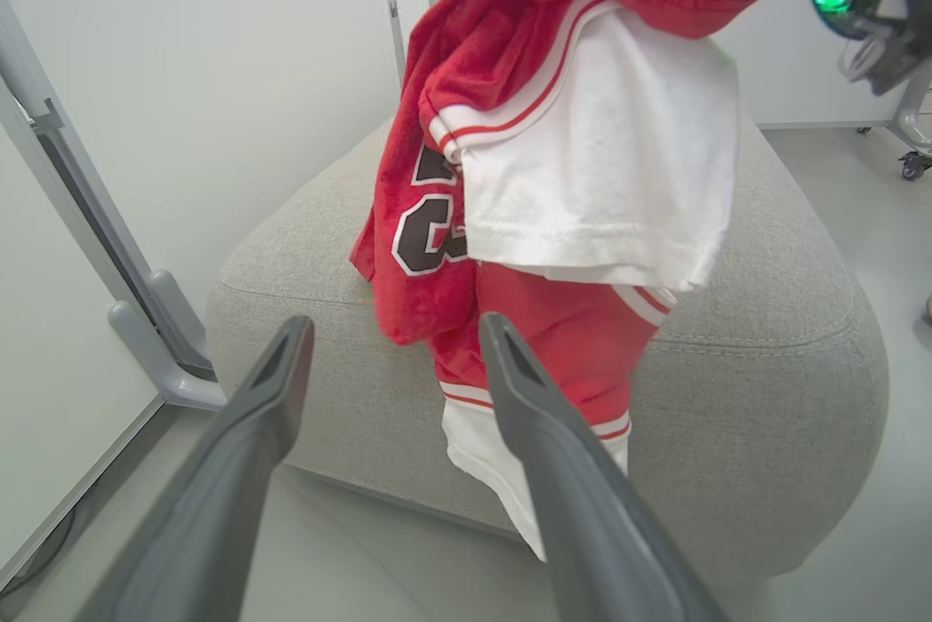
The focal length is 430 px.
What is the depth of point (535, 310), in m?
0.215
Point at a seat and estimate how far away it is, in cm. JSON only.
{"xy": [774, 344], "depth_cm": 24.1}
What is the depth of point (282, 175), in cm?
91.0
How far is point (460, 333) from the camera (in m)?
0.260
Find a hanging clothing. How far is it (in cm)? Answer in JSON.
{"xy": [578, 166], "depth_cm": 17.2}
